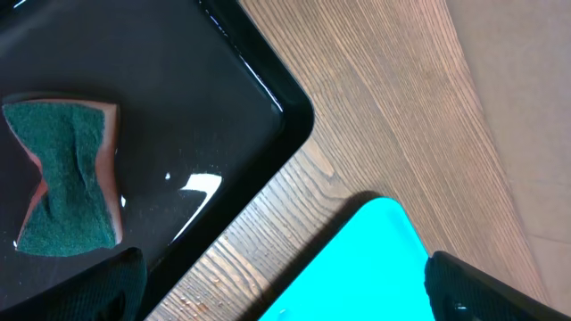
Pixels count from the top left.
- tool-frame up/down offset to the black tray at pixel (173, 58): Up by 4.7 cm.
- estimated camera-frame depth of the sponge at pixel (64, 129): 16.1 cm.
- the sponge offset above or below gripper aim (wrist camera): Up by 1.7 cm.
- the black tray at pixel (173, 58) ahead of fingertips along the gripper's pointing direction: 15.0 cm.
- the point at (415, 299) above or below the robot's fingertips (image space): Below.
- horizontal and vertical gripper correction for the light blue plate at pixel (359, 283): Right by 8.6 cm, then down by 20.2 cm.
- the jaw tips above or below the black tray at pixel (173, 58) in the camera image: Below.
